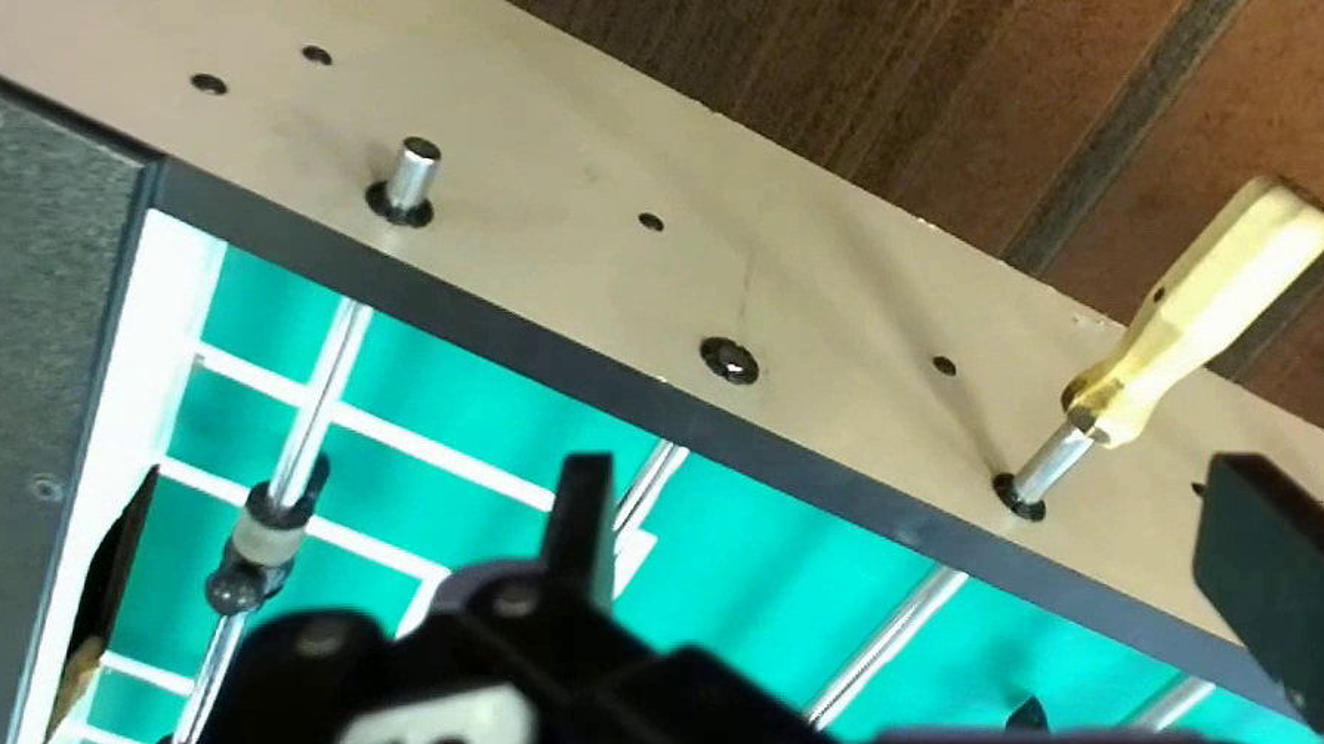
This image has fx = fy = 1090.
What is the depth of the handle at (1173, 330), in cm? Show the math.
Real span: about 11.7 cm
Edges: (1079, 429), (1303, 197)
Span in pixels = sqrt((1303 - 1079)^2 + (429 - 197)^2) = 322 px
Depth = focal length * real span / span in pixels = 1090 * 11.7 / 322 = 39.6 cm
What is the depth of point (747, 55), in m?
1.214
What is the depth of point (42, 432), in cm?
44.9
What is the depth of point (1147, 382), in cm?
42.3
